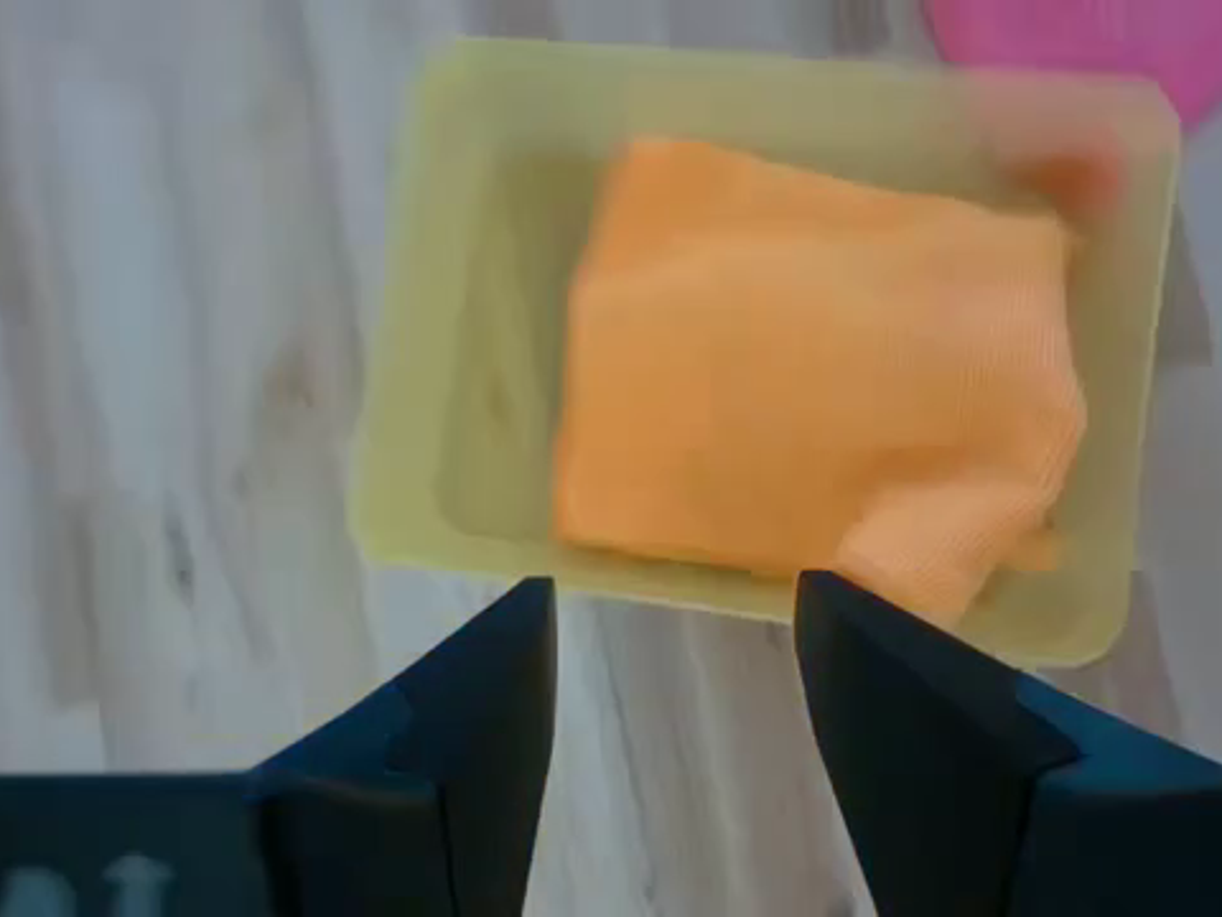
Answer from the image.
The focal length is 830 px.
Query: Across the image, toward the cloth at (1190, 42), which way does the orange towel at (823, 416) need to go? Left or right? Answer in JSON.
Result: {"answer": "right"}
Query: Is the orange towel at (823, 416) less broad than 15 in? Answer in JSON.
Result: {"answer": true}
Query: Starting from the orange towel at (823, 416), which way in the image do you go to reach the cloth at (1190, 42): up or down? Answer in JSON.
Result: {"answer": "up"}
